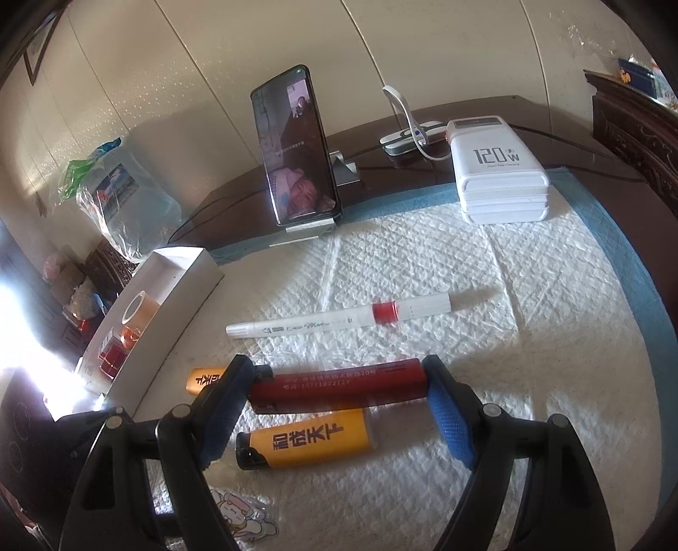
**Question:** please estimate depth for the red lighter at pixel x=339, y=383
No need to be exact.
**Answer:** Around 4 inches.

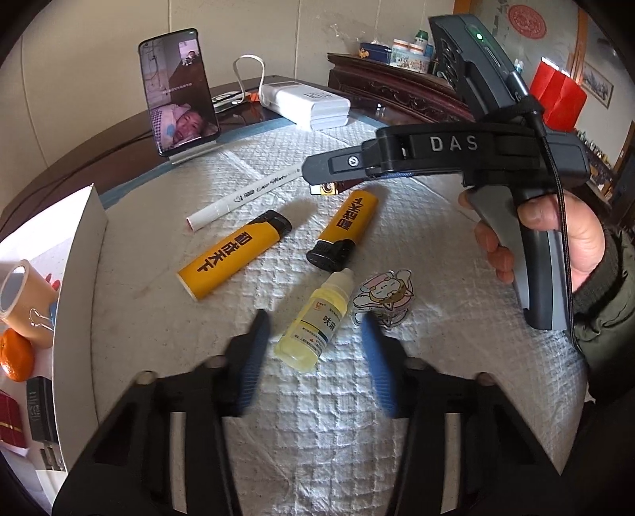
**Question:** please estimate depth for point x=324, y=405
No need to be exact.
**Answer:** Around 4 inches.

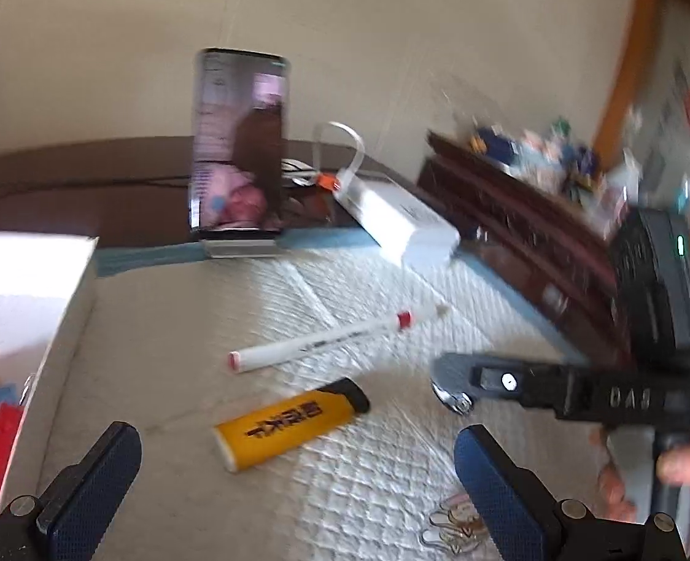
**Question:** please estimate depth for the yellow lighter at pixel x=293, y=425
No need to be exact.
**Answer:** Around 6 inches.

